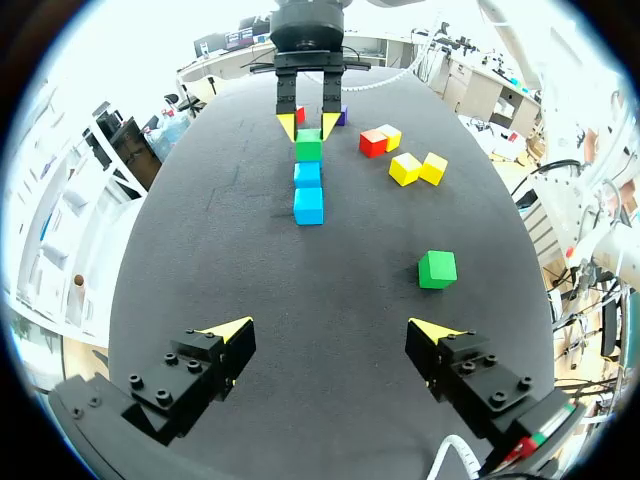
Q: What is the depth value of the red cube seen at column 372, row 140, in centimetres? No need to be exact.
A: 27
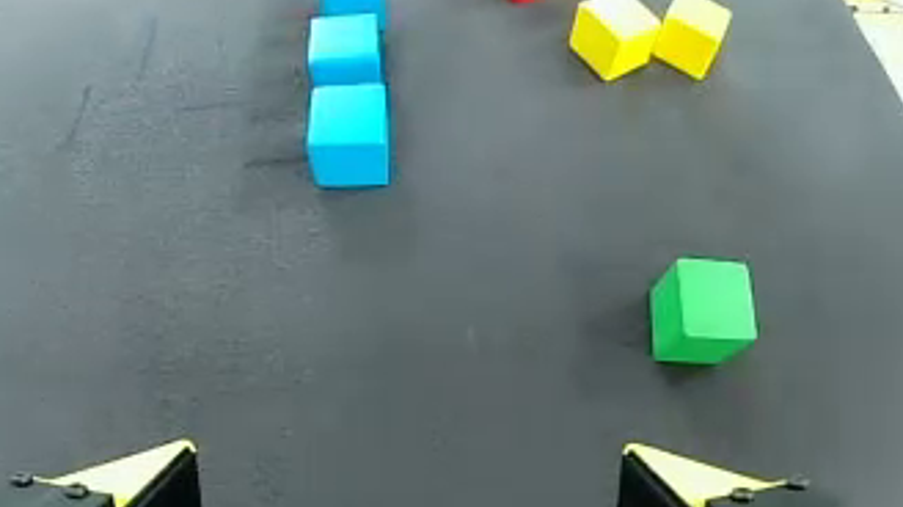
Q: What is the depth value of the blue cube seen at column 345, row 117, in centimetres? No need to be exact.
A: 22
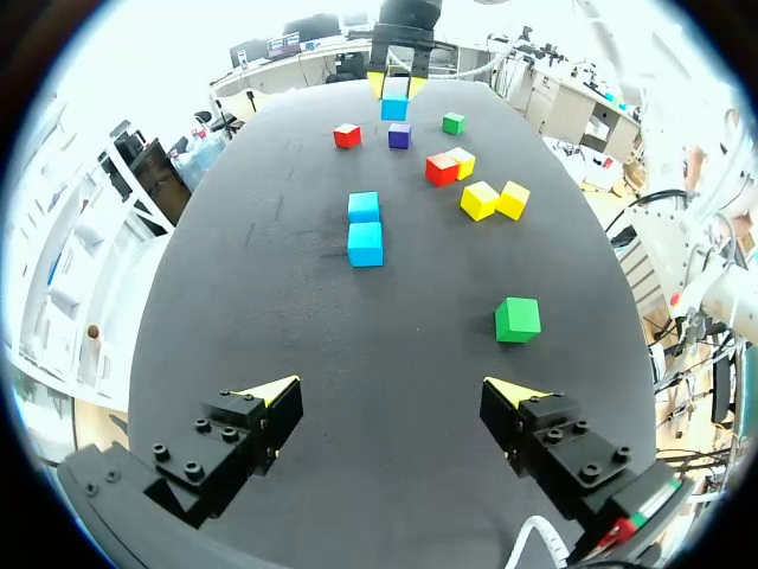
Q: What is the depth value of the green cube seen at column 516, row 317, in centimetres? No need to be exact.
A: 18
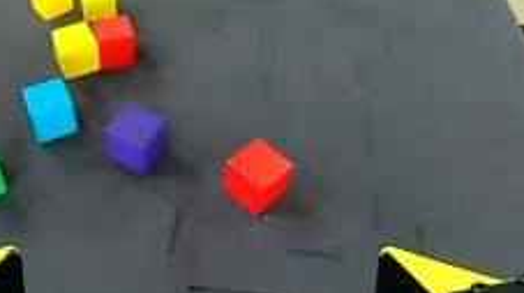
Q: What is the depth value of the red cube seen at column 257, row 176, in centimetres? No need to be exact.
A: 29
